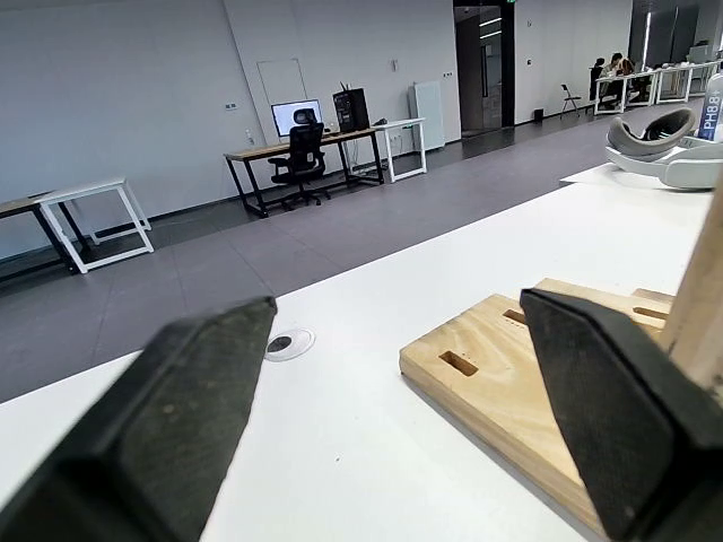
the spot at pixel (441, 426) z distance from camera (metres) ... 0.261
the spot at pixel (432, 489) depth estimate (metres) ... 0.223
farther from viewpoint the spot at pixel (573, 344) vs the spot at pixel (366, 488) ... spot at pixel (366, 488)
range to the spot at pixel (706, 512) (metres) ... 0.045
the spot at pixel (366, 488) to the spot at pixel (632, 326) dist (metres) ... 0.217
closer to camera (the spot at pixel (299, 403) vs the spot at pixel (632, 326)) ... spot at pixel (632, 326)
distance from the spot at pixel (573, 344) to the spot at pixel (441, 426) (metres) ... 0.211
